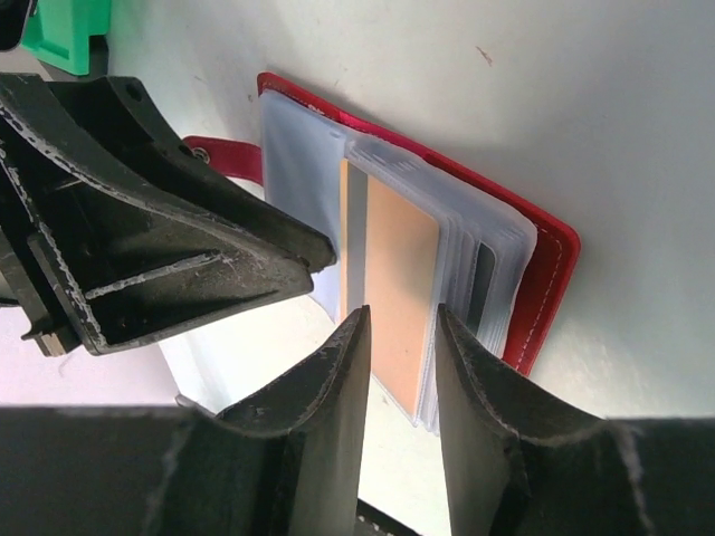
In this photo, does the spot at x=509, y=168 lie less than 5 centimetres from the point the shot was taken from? No.
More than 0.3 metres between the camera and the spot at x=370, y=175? No.
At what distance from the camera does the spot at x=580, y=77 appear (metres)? Approximately 0.105 metres.
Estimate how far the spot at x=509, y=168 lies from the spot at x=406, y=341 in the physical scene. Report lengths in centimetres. Approximately 7.3 centimetres.
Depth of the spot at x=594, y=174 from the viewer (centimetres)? Approximately 11.1 centimetres.
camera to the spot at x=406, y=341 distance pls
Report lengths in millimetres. Approximately 173 millimetres.
